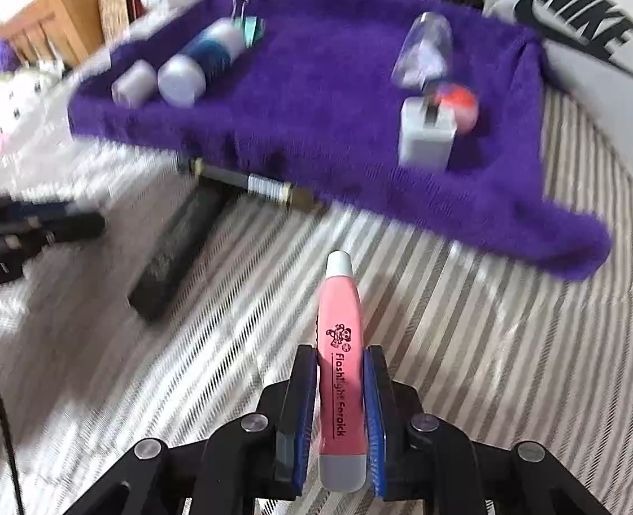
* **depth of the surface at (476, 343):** 13.6 cm
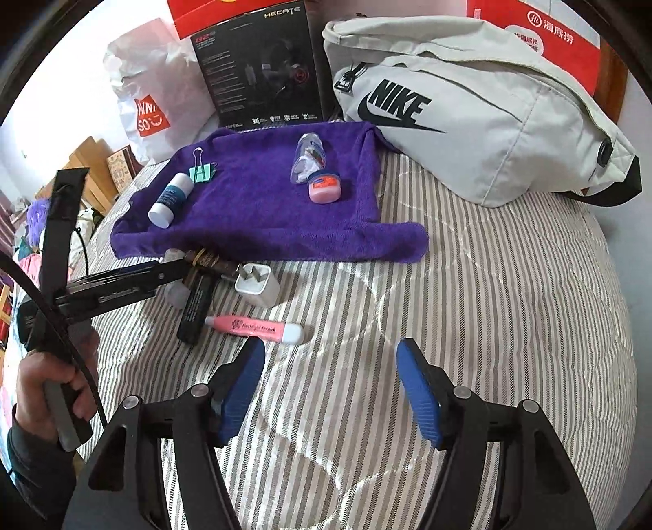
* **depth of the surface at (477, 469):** 4.1 cm
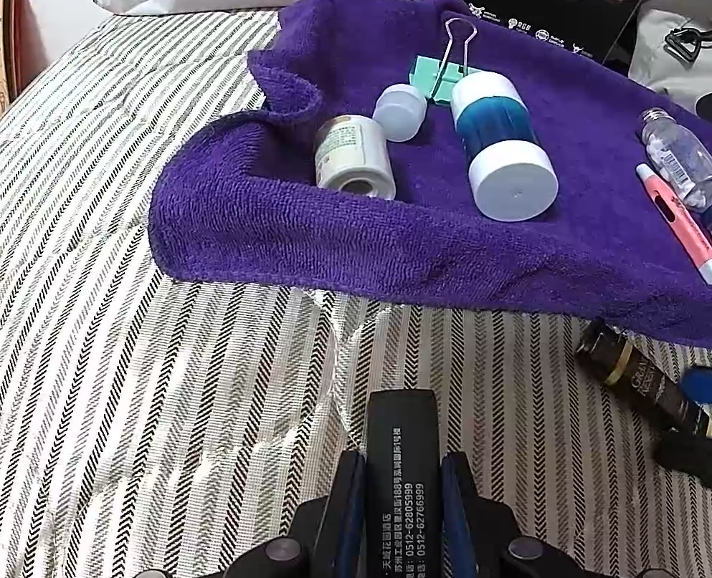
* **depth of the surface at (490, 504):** 8.6 cm
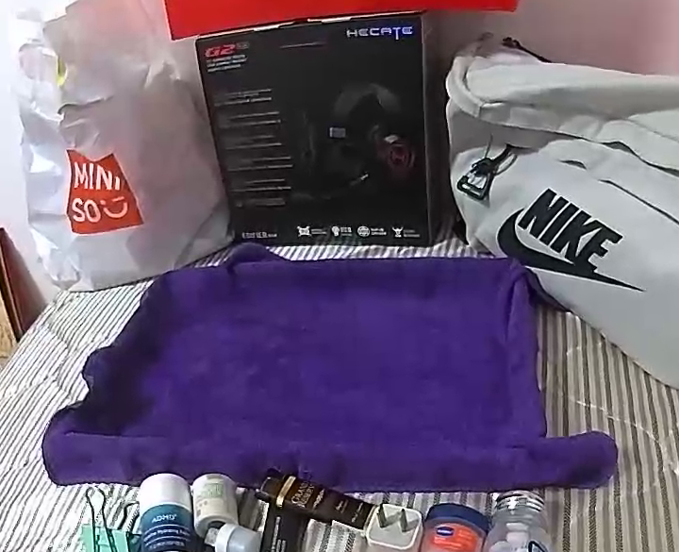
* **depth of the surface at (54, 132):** 51.1 cm
